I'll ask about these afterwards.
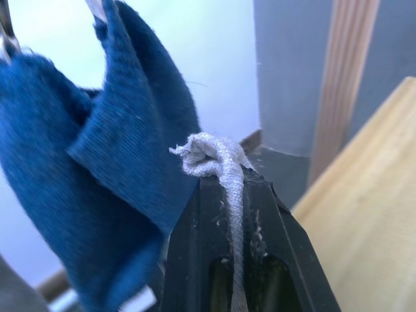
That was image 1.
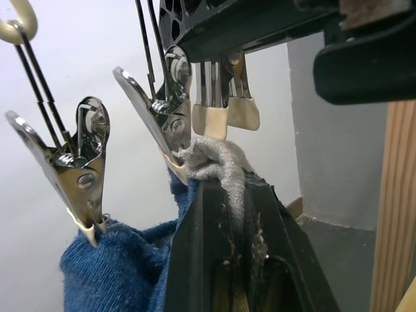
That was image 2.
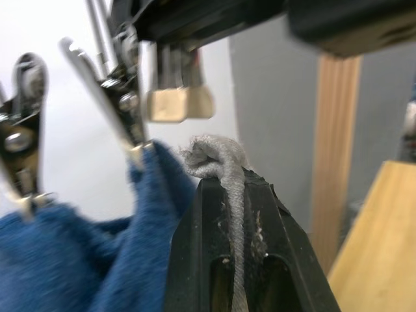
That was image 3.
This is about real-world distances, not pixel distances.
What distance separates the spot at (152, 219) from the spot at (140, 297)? approx. 0.9 inches
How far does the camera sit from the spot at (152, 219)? approx. 3.5 inches
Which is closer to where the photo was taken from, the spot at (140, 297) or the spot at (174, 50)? the spot at (140, 297)
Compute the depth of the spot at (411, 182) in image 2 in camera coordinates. approx. 11.9 inches
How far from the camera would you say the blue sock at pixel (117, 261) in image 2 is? approx. 3.6 inches
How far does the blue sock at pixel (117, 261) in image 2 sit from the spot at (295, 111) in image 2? approx. 38.8 inches
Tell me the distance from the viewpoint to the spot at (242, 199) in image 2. approx. 2.9 inches
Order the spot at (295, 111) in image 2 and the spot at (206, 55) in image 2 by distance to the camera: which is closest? the spot at (206, 55) in image 2
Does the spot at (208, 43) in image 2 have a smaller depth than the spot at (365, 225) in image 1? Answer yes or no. yes
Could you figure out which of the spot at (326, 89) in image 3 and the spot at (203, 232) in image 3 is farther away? the spot at (326, 89) in image 3
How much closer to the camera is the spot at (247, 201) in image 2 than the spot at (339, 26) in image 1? 8.7 inches
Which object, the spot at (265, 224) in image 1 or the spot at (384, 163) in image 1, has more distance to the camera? the spot at (384, 163) in image 1
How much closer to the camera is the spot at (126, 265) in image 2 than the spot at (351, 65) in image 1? 8.7 inches
